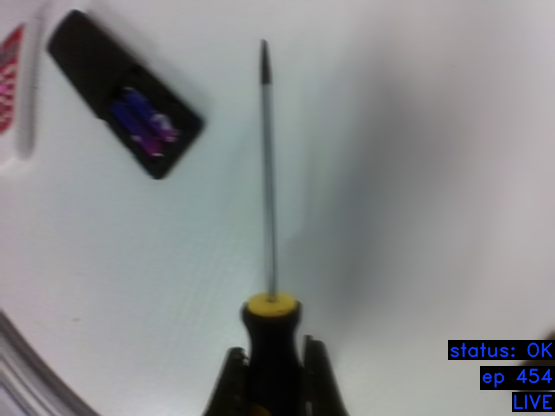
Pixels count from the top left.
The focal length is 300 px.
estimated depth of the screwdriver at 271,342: 0.078m
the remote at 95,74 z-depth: 0.154m
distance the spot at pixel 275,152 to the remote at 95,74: 0.129m
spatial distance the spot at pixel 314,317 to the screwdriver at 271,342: 0.068m
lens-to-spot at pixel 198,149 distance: 0.153m
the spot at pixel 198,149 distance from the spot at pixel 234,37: 0.067m
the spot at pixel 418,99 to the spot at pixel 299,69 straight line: 0.061m
